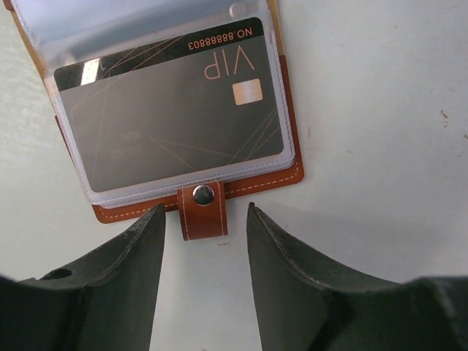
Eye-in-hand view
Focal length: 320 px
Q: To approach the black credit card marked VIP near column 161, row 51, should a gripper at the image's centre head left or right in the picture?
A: left
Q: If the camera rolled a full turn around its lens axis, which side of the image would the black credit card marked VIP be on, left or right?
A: left
